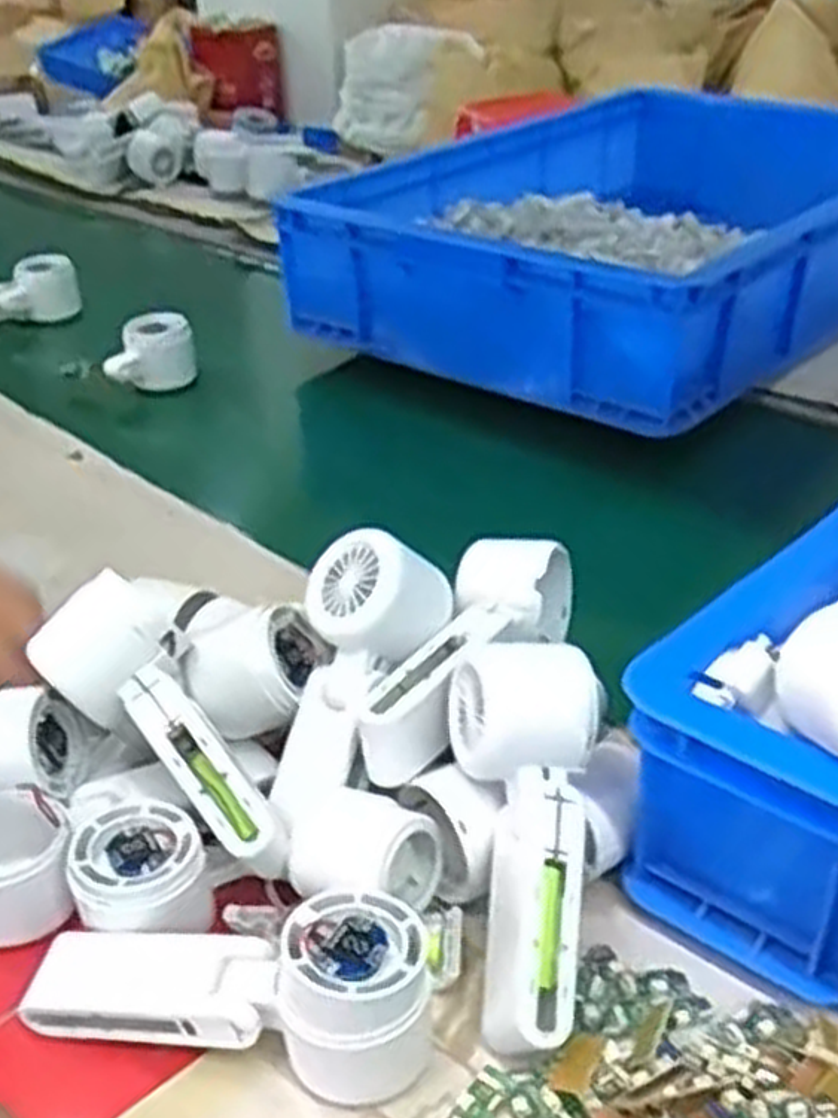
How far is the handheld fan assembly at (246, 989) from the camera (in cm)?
46.4
